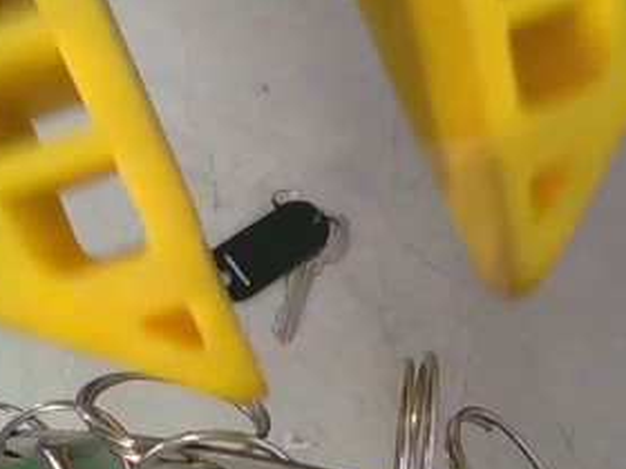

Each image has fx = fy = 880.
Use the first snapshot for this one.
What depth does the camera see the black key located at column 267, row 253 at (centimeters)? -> 30.7 centimeters
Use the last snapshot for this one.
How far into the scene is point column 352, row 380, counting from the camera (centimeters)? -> 29.4 centimeters
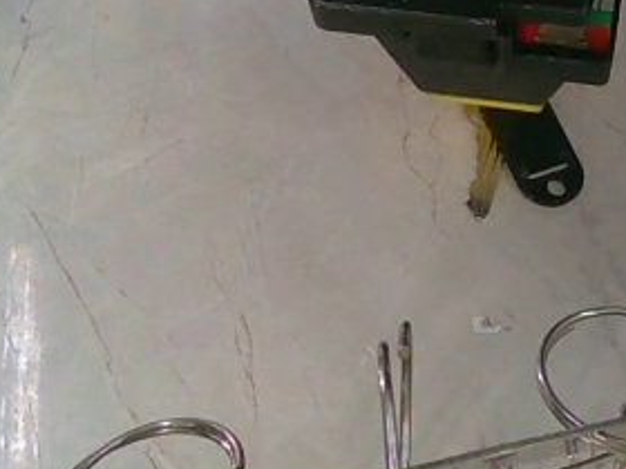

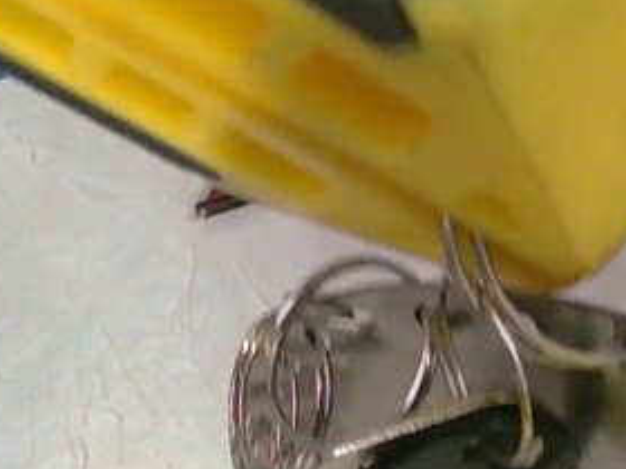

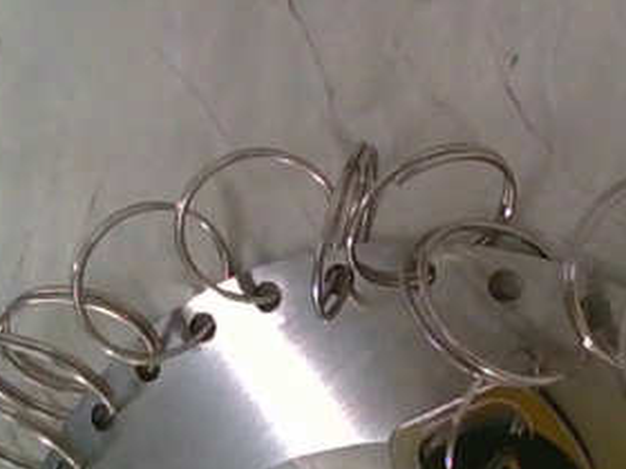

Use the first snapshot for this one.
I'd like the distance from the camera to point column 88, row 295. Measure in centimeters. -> 8.4 centimeters
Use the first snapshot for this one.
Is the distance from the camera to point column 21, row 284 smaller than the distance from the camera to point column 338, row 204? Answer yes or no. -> yes
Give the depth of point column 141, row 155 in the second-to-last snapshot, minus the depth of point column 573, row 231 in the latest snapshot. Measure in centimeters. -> 34.6 centimeters
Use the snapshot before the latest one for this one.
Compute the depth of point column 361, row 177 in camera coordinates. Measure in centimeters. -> 6.8 centimeters
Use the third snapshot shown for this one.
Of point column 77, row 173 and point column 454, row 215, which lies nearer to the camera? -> point column 454, row 215
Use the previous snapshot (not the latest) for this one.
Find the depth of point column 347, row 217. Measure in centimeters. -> 7.8 centimeters
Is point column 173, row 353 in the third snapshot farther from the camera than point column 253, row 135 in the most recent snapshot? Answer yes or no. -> yes
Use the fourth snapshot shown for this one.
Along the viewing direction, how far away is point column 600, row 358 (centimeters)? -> 10.7 centimeters
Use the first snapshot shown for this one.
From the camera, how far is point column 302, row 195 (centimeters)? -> 32.3 centimeters
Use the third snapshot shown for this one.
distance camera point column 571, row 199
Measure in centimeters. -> 6.0 centimeters
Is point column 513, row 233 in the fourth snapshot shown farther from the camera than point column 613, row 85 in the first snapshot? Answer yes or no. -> yes
